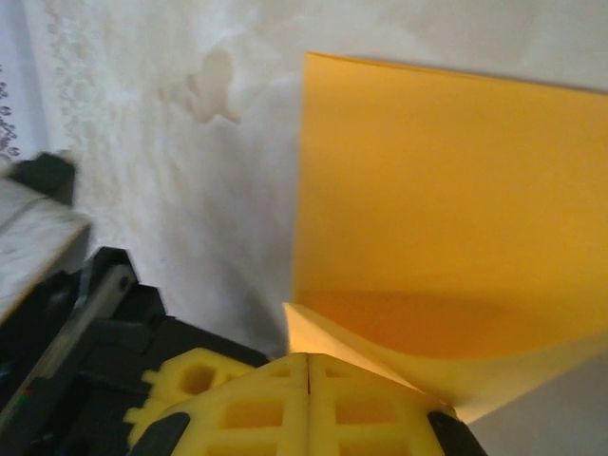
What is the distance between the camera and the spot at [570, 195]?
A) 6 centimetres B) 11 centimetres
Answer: A)
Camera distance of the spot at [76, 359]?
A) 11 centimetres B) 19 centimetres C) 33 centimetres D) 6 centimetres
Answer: A)
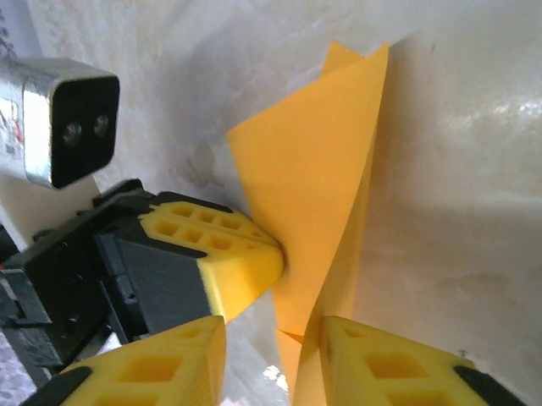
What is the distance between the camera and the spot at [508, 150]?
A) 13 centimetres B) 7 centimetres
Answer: B)
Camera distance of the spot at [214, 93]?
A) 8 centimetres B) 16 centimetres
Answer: B)
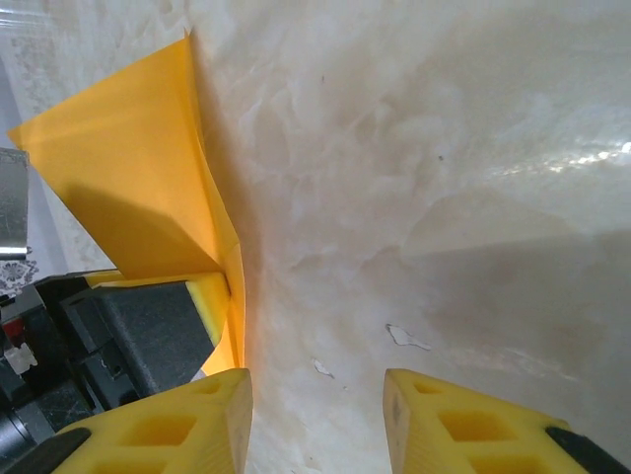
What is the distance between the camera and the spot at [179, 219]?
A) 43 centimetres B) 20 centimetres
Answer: B)
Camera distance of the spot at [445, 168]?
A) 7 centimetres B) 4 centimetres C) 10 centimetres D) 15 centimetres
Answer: C)
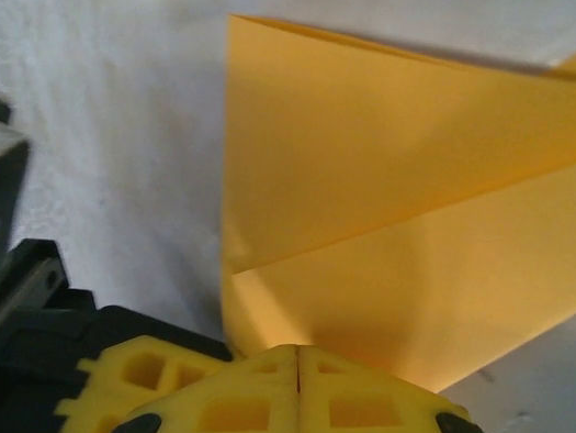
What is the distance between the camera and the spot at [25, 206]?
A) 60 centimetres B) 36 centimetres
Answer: B)
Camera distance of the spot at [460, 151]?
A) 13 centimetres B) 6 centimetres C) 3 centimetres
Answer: B)
